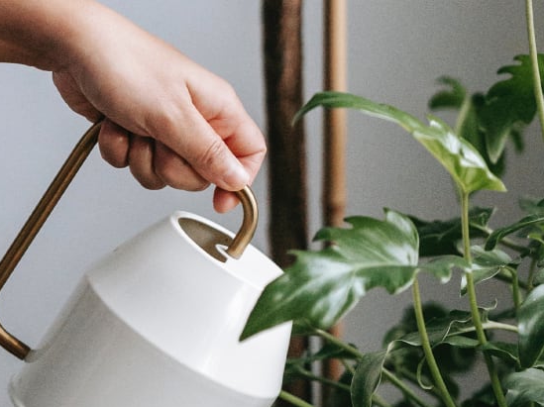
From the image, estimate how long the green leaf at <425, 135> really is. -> 10.6 cm
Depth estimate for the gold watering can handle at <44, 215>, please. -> 77.5 cm
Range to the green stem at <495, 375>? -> 76.4 cm
